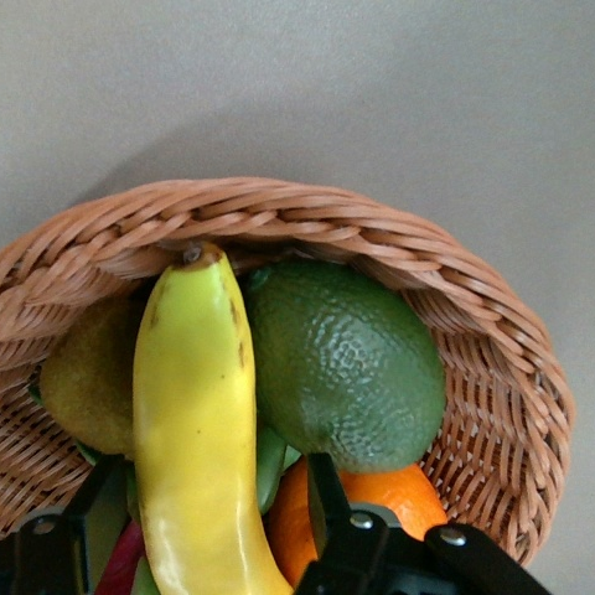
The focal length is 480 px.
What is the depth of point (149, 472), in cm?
13.3
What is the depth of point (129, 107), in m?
0.18
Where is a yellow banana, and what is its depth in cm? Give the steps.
Location: (207, 546)
Edge pixels: (134, 437), (255, 418)
Apparent size = √((255 − 134)² + (437 − 418)²) = 122 px
True size ≈ 3.4 cm
Distance from the camera = focal length × true size ÷ apparent size = 480 × 3.4 ÷ 122 = 13.4 cm
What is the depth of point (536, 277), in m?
0.22
